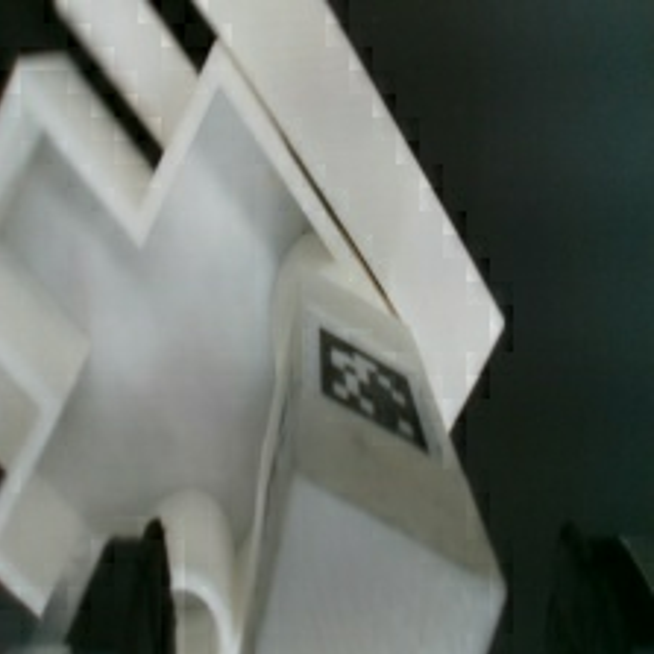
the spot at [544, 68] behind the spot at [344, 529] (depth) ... 9.7 centimetres.
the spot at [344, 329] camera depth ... 10.4 centimetres.
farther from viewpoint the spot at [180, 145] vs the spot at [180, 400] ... The spot at [180, 400].
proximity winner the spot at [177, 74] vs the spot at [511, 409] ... The spot at [177, 74].
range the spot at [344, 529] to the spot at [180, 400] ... 10.8 centimetres.
